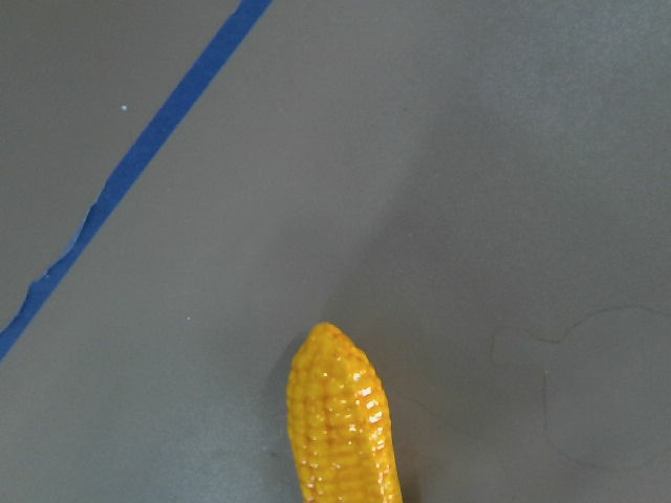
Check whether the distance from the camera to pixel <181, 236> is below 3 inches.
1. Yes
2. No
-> 2.
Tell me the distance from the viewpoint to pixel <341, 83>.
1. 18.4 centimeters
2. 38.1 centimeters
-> 1.
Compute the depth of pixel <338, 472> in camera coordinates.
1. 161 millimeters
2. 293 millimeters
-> 1.
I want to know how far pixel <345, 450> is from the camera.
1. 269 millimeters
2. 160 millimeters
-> 2.
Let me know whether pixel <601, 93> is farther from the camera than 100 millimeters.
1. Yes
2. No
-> 1.
